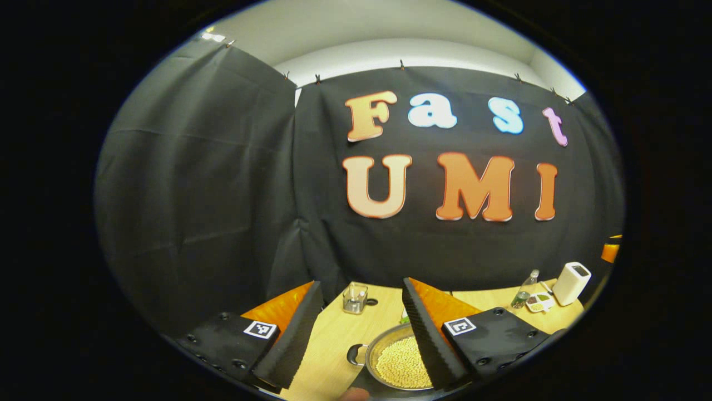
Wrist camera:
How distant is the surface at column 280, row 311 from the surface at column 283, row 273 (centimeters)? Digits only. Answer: 81.2
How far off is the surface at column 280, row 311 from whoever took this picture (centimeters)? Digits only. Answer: 8.1
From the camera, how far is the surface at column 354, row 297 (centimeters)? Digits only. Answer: 61.3
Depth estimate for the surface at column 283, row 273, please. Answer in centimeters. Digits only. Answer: 75.9
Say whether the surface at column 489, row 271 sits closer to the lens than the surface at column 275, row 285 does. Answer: yes
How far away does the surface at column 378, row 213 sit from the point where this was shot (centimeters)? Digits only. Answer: 77.2
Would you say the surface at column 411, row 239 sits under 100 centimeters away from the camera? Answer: yes
